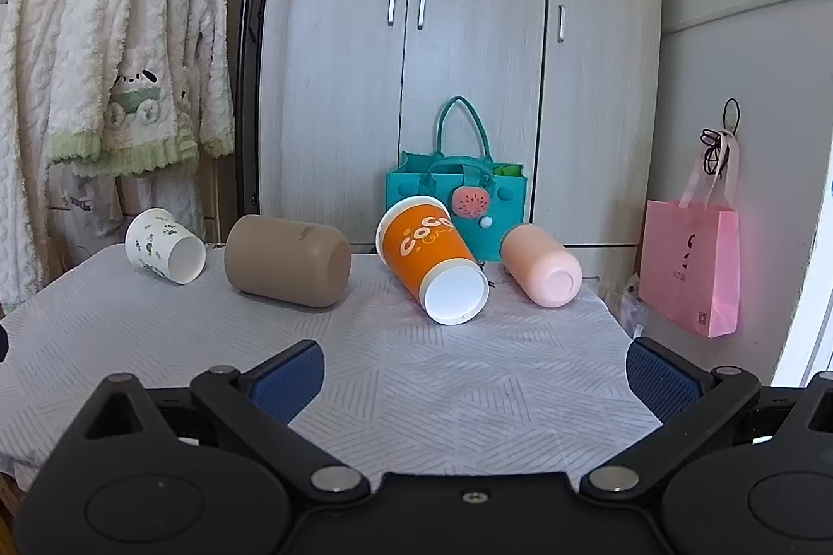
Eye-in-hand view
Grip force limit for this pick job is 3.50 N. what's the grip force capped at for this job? It's capped at 3.50 N.
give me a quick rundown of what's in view A gripper with two dark jaws faces a table covered in a pale patterned cloth, with four cups or tumblers lying along the far side. Behind it are pale cabinet doors and a green bag, with fluffy clothing hanging on the left and a pink bag hanging on the right wall.
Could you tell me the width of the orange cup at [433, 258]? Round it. 7 cm
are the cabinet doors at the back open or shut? They're shut.
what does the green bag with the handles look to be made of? It looks like felt.
